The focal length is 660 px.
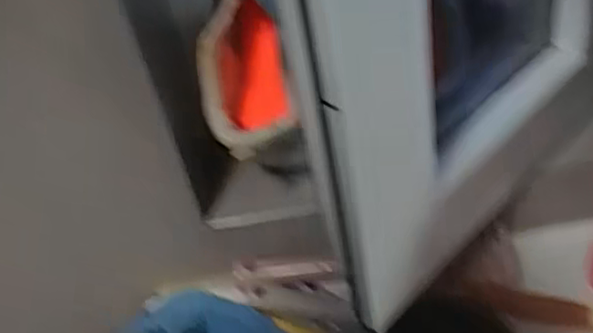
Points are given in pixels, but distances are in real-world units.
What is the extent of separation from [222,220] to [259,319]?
93 mm

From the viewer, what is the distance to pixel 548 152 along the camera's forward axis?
59.4 centimetres

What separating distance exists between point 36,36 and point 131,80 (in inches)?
2.72

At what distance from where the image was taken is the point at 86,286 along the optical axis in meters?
0.632

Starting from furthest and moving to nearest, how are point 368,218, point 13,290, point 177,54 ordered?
point 13,290 → point 177,54 → point 368,218

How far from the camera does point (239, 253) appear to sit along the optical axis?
1.967ft

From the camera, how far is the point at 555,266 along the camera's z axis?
604 mm

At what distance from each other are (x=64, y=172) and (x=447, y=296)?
0.335m

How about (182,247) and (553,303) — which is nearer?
(553,303)

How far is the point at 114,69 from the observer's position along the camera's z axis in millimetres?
526

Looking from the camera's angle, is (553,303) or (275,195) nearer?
(553,303)

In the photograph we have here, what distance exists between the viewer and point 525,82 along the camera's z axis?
53.6cm

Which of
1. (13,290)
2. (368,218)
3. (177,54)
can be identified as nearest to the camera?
(368,218)

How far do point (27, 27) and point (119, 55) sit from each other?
0.197 feet

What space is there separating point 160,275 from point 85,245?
0.226ft

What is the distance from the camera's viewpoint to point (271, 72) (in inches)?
21.41

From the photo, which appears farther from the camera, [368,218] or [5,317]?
[5,317]

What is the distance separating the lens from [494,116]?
519 millimetres

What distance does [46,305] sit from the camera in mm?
643

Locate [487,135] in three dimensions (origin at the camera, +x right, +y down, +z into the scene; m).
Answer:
(0.152, -0.025, 0.510)

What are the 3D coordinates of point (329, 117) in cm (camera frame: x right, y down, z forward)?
(1.9, -2.7, 36.7)

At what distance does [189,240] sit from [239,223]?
0.049 meters

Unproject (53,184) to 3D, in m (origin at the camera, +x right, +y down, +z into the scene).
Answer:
(-0.200, 0.016, 0.590)
